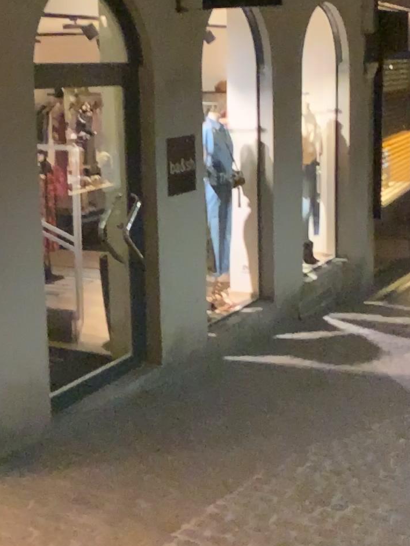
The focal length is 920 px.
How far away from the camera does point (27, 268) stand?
490 centimetres

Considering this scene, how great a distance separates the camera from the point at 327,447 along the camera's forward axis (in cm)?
502

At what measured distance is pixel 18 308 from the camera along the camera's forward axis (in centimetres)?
489

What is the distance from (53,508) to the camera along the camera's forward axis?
416 centimetres
